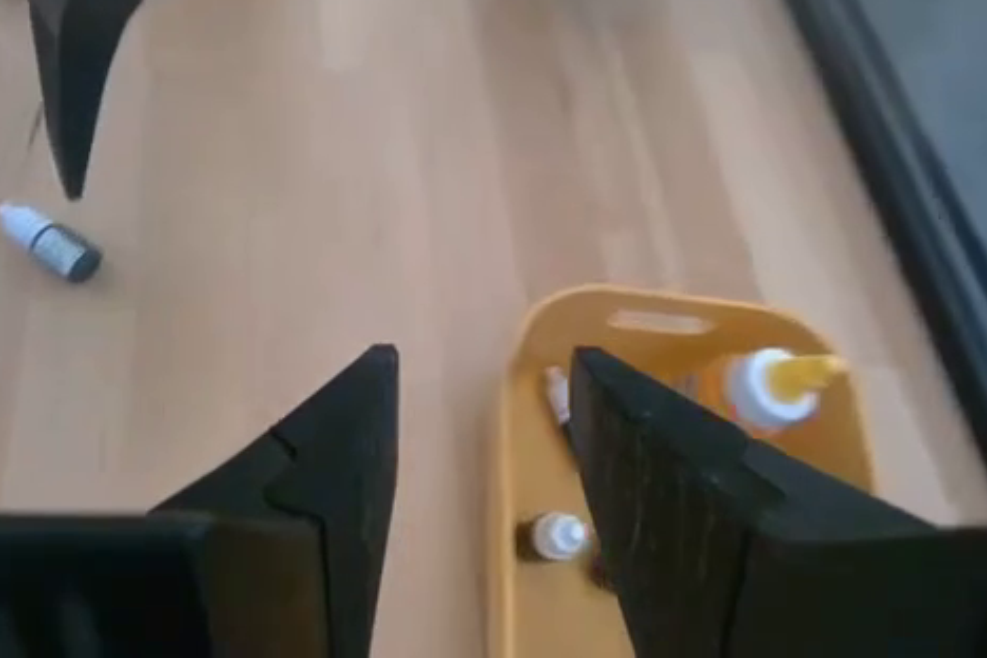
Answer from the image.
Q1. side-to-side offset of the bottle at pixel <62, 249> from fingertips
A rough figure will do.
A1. left: 0.16 metres

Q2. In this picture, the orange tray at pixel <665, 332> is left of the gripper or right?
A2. right

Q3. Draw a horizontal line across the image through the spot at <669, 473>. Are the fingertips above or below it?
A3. above

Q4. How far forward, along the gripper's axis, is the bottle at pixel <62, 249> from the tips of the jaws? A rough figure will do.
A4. 0.18 metres

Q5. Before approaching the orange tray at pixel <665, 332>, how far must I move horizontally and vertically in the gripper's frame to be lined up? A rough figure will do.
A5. right: 0.10 metres / down: 0.07 metres

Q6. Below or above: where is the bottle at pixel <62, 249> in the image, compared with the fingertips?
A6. above

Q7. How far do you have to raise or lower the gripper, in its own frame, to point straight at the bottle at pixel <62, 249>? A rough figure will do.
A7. down: 0.04 metres

